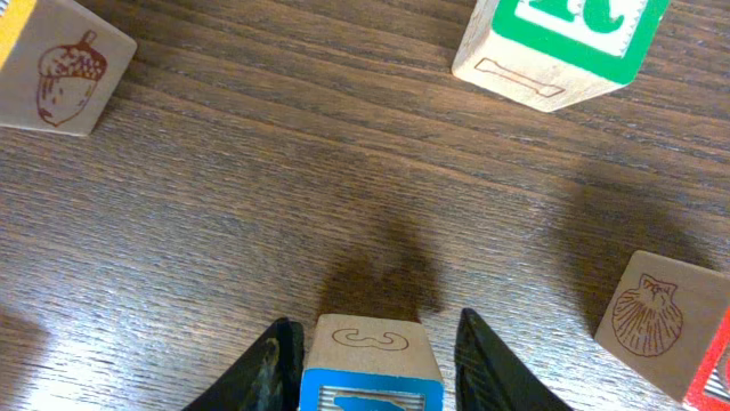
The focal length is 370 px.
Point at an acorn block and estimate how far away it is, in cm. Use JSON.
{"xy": [57, 69], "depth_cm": 8.3}
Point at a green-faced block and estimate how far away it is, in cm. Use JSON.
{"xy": [560, 33], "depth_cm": 7.1}
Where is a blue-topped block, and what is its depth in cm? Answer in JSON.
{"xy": [371, 368], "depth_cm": 7.9}
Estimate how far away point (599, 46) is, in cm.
7.1
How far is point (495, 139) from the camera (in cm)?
10.4
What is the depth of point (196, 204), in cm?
10.6
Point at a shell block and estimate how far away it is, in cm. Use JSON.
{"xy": [663, 320], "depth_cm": 8.7}
